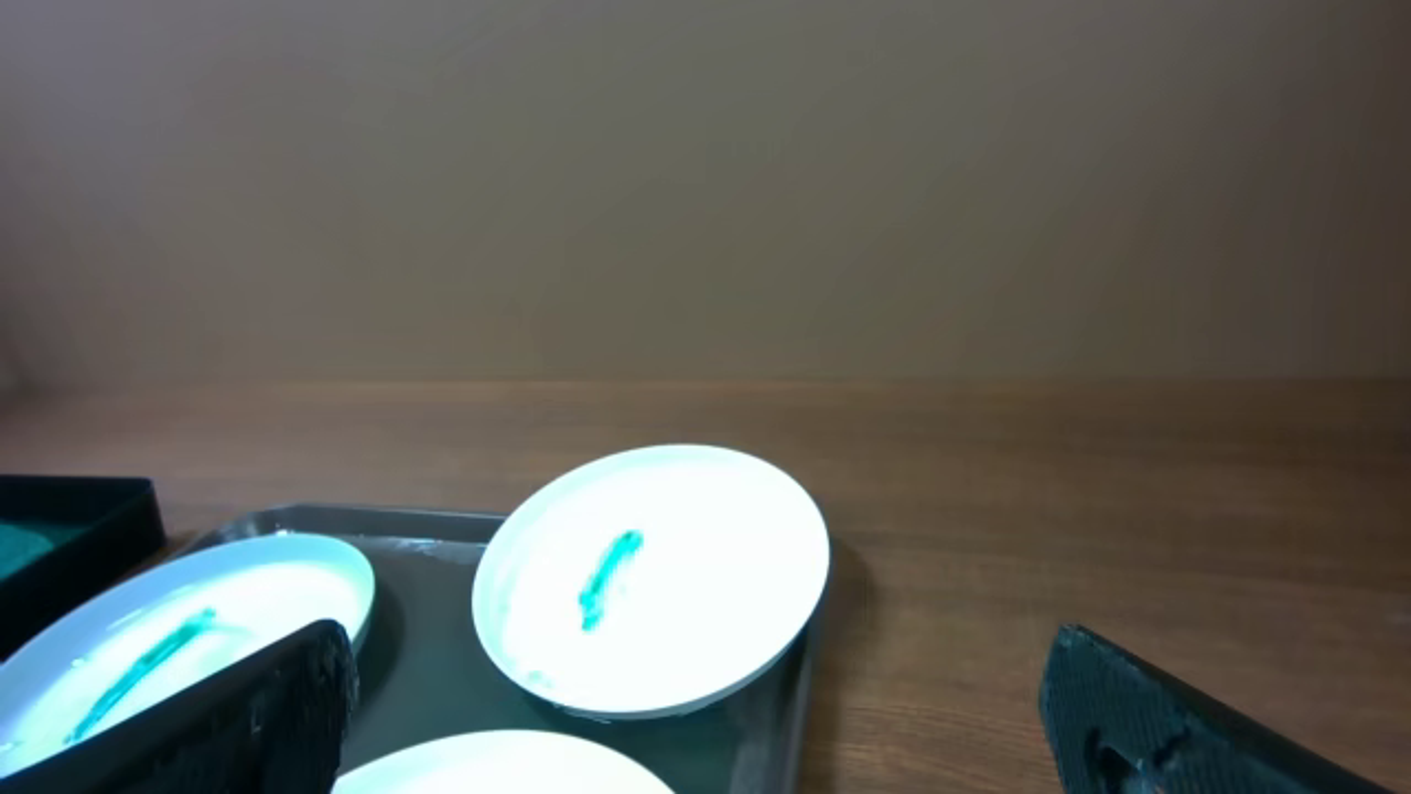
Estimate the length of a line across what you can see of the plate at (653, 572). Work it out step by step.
Actual size ≈ 17.7 cm
Opposite edges: (493, 661), (812, 501)
Apparent size = sqrt((812 - 493)^2 + (661 - 501)^2) = 357 px
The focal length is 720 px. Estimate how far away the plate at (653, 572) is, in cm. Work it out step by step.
Depth = focal length * actual size / apparent size = 720 * 17.7 / 357 = 35.7 cm
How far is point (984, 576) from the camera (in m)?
0.377
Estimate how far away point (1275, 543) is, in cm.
37.5
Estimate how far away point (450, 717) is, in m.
0.324
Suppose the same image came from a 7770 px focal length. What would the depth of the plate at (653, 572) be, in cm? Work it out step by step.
Depth = focal length * actual size / apparent size = 7770 * 17.7 / 357 = 385.2 cm
